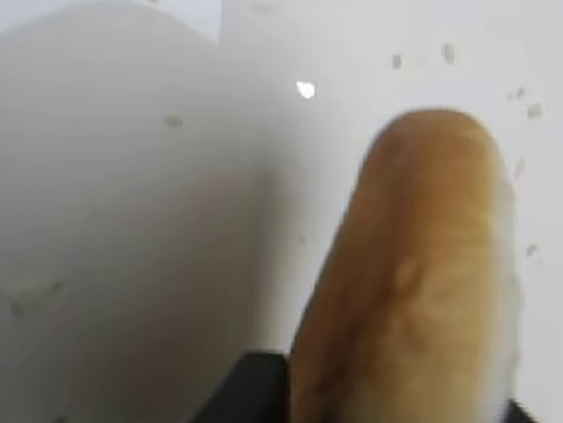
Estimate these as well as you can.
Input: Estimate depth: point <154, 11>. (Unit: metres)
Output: 0.144 metres
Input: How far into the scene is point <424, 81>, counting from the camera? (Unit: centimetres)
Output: 18.2 centimetres
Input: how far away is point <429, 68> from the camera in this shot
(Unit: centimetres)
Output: 18.2 centimetres
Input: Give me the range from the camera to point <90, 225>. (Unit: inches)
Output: 5.9 inches
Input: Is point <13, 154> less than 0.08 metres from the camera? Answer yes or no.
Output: no
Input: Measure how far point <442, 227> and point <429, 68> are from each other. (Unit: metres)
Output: 0.097 metres
